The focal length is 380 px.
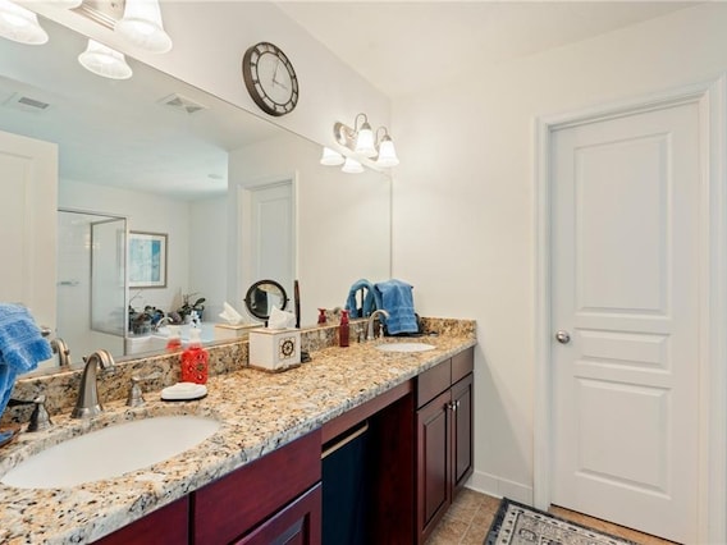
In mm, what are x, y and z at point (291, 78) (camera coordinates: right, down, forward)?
(-348, -927, 1792)

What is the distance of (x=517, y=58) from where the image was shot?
216 cm

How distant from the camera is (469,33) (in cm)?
194

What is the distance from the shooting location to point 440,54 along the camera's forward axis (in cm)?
210

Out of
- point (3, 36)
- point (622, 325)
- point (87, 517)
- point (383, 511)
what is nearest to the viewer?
point (87, 517)

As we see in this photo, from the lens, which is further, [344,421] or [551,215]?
[551,215]

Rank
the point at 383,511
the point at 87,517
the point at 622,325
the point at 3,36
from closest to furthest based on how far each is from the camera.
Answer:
the point at 87,517, the point at 3,36, the point at 383,511, the point at 622,325

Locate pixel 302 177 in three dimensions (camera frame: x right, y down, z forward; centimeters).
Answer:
(-32, -49, 194)

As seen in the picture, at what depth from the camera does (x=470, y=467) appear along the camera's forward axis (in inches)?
86.1

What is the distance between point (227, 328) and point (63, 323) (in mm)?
561

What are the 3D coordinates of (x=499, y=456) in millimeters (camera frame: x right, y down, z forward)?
(784, 1060, 2186)

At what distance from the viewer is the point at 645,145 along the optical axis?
1900mm

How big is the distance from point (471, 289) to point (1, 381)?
6.83ft

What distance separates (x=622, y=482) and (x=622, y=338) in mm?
736

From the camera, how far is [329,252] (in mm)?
2144

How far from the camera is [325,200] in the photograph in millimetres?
2141

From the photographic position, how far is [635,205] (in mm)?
1916

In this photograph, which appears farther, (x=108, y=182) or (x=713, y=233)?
(x=713, y=233)

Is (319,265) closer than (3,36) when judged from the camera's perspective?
No

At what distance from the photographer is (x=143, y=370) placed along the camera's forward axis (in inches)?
46.0

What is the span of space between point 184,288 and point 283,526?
33.8 inches

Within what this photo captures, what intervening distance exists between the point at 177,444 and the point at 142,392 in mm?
241

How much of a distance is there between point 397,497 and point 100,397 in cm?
119
